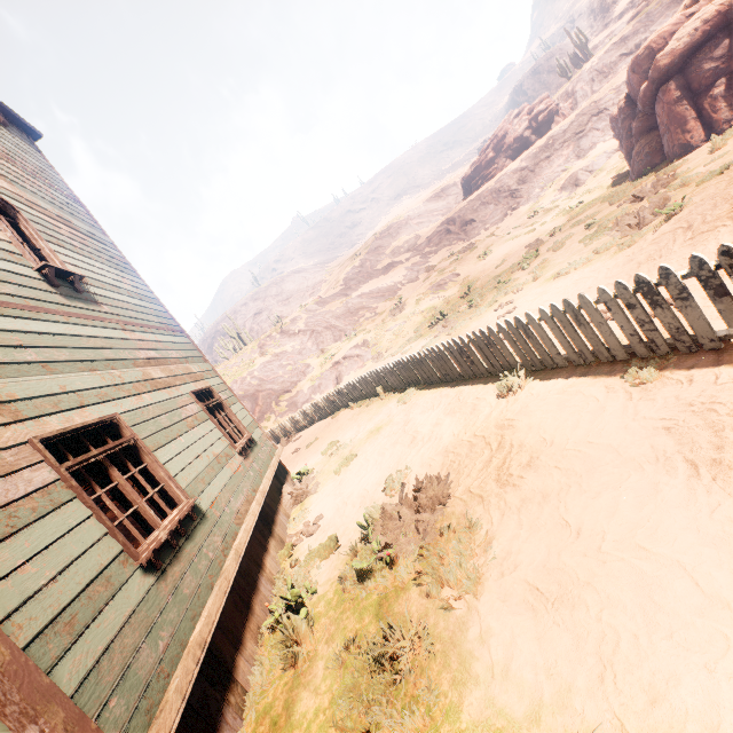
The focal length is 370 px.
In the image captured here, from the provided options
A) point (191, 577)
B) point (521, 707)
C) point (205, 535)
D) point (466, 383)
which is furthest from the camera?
point (466, 383)

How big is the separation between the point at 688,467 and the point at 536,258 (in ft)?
51.6

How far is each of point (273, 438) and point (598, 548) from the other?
17.9 m

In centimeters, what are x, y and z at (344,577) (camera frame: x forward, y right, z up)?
(439, -27, -253)

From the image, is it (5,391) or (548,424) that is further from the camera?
(548,424)

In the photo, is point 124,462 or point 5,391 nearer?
point 5,391

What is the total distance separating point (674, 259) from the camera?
620cm

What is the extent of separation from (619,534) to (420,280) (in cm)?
3434

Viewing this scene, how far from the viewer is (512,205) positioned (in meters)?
37.2

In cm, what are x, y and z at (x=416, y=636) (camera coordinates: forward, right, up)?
(288, 39, -212)

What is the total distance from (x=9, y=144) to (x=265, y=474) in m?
8.71

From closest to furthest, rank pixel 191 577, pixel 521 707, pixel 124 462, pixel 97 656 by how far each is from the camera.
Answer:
pixel 521 707
pixel 97 656
pixel 191 577
pixel 124 462

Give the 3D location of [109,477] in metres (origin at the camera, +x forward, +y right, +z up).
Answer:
(3.97, -2.79, -1.20)

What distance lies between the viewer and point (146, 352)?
675 centimetres

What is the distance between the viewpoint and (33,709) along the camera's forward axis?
2.10 m

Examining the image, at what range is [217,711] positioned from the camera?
3270mm

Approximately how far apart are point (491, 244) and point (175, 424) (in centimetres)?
2591

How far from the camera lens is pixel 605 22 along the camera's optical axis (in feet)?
197

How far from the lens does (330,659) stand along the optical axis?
343 cm

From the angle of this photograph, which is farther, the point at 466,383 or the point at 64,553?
the point at 466,383

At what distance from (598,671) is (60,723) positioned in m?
3.13

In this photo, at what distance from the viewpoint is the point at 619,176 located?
72.2 ft

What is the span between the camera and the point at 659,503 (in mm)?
2654
